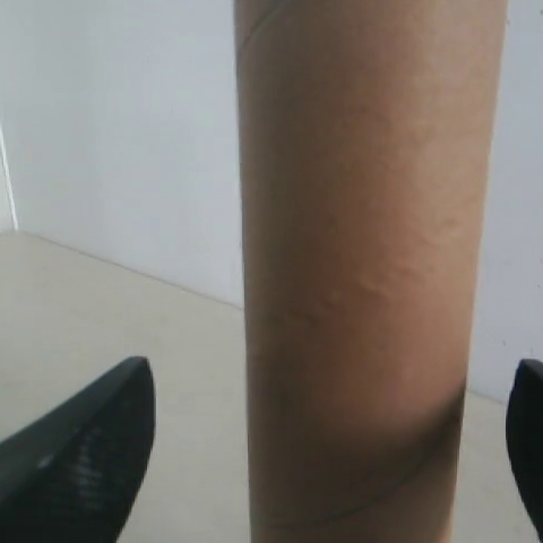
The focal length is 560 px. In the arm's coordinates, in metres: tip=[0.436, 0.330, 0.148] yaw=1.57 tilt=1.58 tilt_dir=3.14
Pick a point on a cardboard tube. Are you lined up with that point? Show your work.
Cardboard tube: at (369, 96)
Going straight down, the gripper lands: below the picture
Error right in the picture: about 0.006 m
Error up in the picture: about -0.010 m (measured in the arm's xy plane; from this camera angle, the point appears above the landing spot)
Picture right, in the arm's axes = (cos(yaw), sin(yaw)) = (cos(1.57), sin(1.57)) = (0.001, 1.000)
Picture up, in the arm's axes = (-sin(yaw), cos(yaw)) = (-1.000, 0.001)
Move = error right * picture right + error up * picture up = 0.006 * (0.001, 1.000) + (-0.010) * (-1.000, 0.001) = (0.010, 0.006) m
New position = tip + move = (0.436, 0.330) + (0.010, 0.006) = (0.446, 0.336) m
Distance to move = sqrt(0.010^2 + 0.006^2) = 0.012 m
Lined up (within 0.02 m)? 0.012 < 0.02, so yes
